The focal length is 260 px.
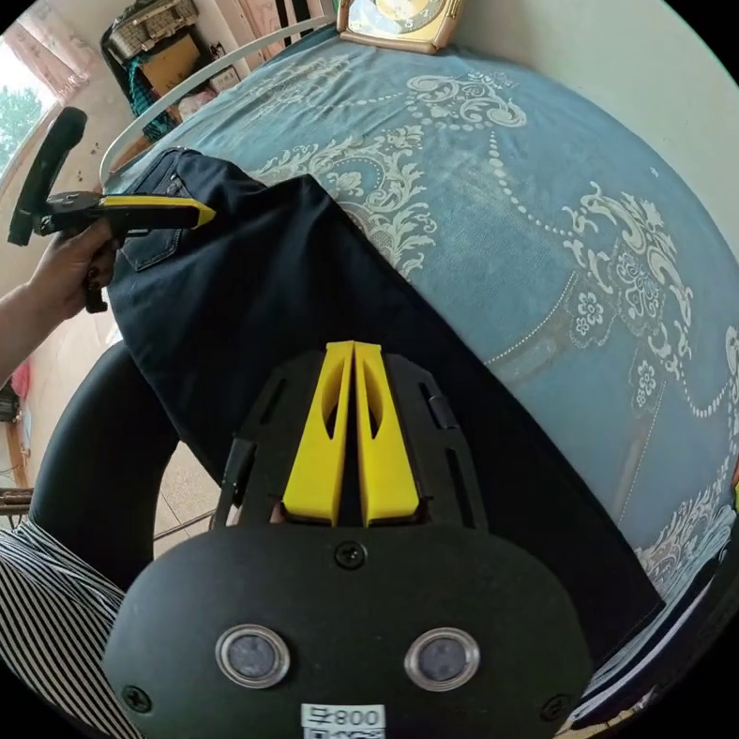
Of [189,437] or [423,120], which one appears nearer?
[189,437]

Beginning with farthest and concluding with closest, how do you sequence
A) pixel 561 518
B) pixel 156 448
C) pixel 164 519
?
1. pixel 164 519
2. pixel 156 448
3. pixel 561 518

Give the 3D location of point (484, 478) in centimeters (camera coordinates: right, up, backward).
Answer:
(12.1, -11.4, -25.0)

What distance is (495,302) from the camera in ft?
0.959

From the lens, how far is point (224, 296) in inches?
11.75

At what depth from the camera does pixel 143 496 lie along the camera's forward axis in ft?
1.006

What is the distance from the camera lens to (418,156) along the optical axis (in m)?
0.340

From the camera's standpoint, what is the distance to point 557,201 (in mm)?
300

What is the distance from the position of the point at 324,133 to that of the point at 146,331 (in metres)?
0.471

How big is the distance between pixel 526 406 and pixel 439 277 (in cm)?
18.3

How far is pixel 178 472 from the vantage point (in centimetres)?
98.6

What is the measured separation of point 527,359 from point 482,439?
107mm

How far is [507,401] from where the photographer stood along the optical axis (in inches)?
10.36

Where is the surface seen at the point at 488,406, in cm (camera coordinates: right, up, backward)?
(12.5, -4.0, -26.3)

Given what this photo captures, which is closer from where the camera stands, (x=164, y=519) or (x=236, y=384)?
(x=236, y=384)

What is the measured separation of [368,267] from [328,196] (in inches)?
5.19

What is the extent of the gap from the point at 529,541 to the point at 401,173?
523 mm

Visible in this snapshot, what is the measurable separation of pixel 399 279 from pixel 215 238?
0.269 m

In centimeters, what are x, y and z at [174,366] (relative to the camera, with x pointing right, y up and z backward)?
(-25.3, 0.1, -28.7)

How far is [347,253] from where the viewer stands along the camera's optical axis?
298 millimetres

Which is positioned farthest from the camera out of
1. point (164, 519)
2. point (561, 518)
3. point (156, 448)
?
point (164, 519)

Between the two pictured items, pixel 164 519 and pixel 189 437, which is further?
pixel 164 519

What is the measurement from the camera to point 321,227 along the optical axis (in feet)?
0.979
